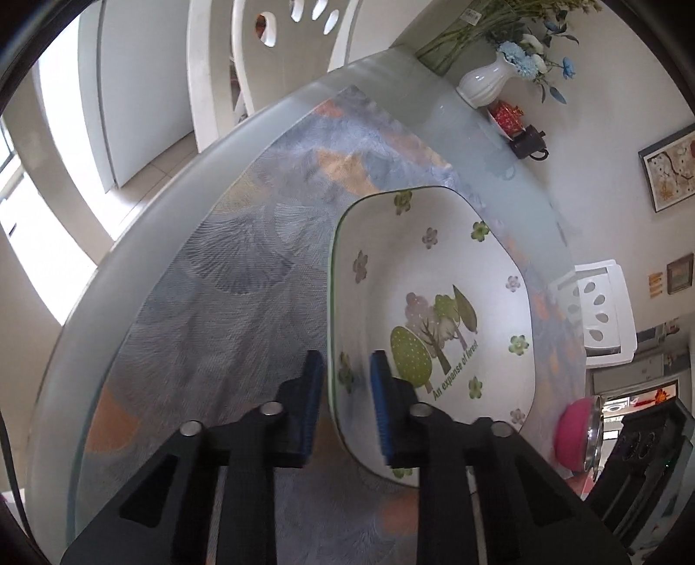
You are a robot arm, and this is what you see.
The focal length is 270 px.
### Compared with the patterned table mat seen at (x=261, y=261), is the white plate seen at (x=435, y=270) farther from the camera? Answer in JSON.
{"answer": true}

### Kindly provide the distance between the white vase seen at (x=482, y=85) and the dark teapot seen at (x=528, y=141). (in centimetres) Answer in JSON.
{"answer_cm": 21.3}

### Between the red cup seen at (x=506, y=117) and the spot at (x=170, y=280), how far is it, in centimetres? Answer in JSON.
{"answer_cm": 76.3}

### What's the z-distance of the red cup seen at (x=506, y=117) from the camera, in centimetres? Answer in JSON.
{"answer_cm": 48.5}

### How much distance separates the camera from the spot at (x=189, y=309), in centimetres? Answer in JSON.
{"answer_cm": 10.3}

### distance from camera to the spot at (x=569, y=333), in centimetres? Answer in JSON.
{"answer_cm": 38.7}

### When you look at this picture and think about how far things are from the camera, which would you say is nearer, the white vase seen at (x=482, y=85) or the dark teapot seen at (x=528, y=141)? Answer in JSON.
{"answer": "white vase"}

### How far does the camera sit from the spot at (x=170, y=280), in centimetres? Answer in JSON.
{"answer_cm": 10.2}

